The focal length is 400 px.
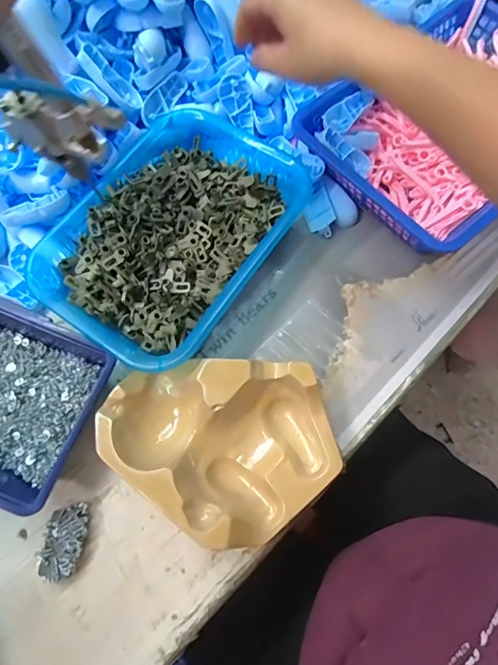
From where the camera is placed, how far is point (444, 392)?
105.7 centimetres

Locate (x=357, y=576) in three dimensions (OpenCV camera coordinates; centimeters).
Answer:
(9.9, 22.2, 36.3)

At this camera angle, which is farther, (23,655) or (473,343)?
(473,343)

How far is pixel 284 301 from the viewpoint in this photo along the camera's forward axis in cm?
41.2

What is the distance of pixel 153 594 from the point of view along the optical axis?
1.081 feet

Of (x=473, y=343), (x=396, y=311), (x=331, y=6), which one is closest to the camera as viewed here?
(x=331, y=6)

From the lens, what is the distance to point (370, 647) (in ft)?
0.995

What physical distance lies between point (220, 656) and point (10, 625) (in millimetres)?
220

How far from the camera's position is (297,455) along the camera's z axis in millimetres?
337

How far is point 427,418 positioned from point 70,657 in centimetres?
94.2

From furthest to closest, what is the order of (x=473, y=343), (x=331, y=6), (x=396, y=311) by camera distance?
1. (x=473, y=343)
2. (x=396, y=311)
3. (x=331, y=6)

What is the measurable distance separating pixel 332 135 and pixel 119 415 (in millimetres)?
341

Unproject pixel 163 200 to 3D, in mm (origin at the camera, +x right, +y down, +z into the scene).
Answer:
(-83, -127, 383)

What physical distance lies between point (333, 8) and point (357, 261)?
0.215 meters

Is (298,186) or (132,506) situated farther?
(298,186)

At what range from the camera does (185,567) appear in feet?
1.105

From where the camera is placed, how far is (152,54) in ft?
1.289

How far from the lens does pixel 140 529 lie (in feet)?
1.132

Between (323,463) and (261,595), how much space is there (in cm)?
25.0

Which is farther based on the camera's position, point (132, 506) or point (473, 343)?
point (473, 343)

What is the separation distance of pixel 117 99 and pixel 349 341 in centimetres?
33.4

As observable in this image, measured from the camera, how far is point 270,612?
46.3 cm

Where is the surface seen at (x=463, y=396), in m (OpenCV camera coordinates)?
(0.569, 0.169, 1.056)
